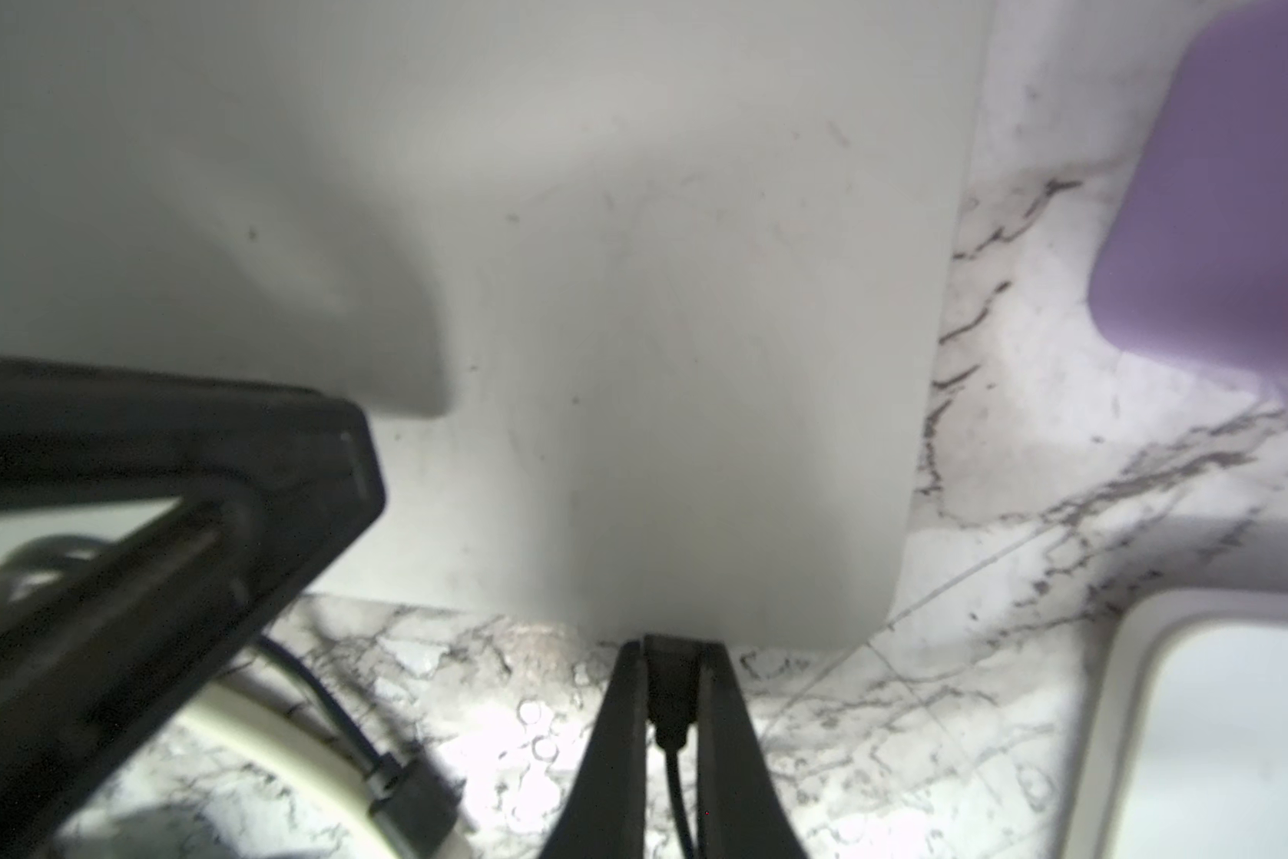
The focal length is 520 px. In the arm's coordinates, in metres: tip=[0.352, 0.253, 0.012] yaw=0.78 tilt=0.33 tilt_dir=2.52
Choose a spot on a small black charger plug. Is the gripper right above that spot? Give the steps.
Small black charger plug: at (670, 684)
Spot straight below the gripper: (678, 679)
Offset right in the picture ~ -0.001 m
Offset up in the picture ~ 0.004 m
Picture right, in the arm's axes = (cos(yaw), sin(yaw)) = (cos(0.78), sin(0.78)) = (0.711, 0.703)
Picture up, in the arm's axes = (-sin(yaw), cos(yaw)) = (-0.703, 0.711)
Move = offset right * picture right + offset up * picture up = -0.001 * (0.711, 0.703) + 0.004 * (-0.703, 0.711) = (-0.004, 0.002) m
Goal = tip + move = (0.352, 0.253) + (-0.004, 0.002) = (0.348, 0.255) m
Distance to move = sqrt((-0.004)**2 + 0.002**2) = 0.004 m
Lined up (within 0.02 m)? 0.004 < 0.02, so yes
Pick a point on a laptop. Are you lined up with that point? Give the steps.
Laptop: at (592, 177)
Spot straight below the gripper: (678, 679)
Offset right in the picture ~ -0.012 m
Offset up in the picture ~ 0.080 m
Picture right, in the arm's axes = (cos(yaw), sin(yaw)) = (cos(0.78), sin(0.78)) = (0.711, 0.703)
Picture up, in the arm's axes = (-sin(yaw), cos(yaw)) = (-0.703, 0.711)
Move = offset right * picture right + offset up * picture up = -0.012 * (0.711, 0.703) + 0.080 * (-0.703, 0.711) = (-0.065, 0.048) m
Goal = tip + move = (0.352, 0.253) + (-0.065, 0.048) = (0.287, 0.301) m
Distance to move = sqrt((-0.065)**2 + 0.048**2) = 0.081 m
Lined up (within 0.02 m)? 0.081 >= 0.02, so no
